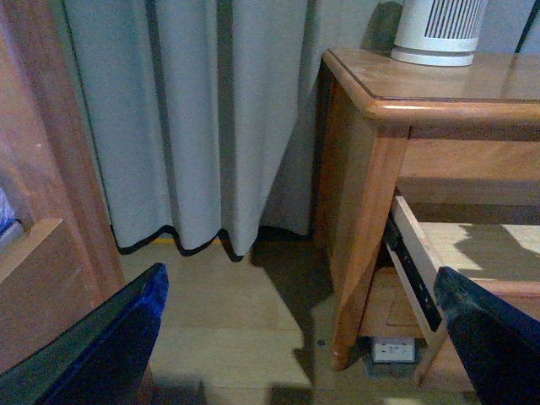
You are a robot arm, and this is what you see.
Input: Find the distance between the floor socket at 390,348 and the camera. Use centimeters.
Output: 62.3 cm
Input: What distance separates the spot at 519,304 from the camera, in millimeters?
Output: 317 mm
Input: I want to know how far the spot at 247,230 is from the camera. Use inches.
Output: 32.8 in
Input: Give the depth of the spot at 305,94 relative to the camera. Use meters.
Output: 0.709 m
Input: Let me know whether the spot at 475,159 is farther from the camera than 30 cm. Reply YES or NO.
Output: YES
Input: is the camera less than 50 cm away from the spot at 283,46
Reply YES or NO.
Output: NO
